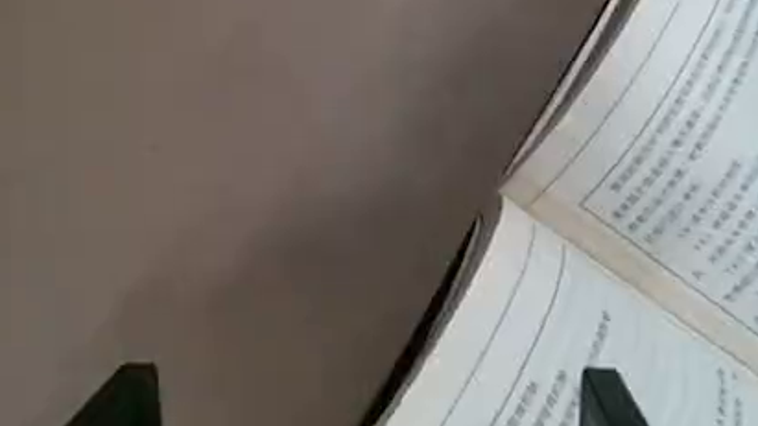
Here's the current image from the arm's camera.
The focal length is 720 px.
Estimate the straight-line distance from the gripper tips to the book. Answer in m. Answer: approx 0.142 m
